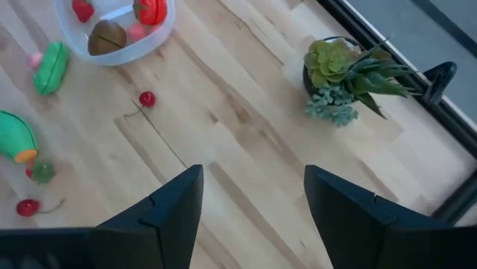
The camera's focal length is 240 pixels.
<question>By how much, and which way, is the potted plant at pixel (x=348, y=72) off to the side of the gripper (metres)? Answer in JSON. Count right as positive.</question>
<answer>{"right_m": 0.135}</answer>
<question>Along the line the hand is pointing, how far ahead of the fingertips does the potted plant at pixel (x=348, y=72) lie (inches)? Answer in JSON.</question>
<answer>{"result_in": 9.1}</answer>
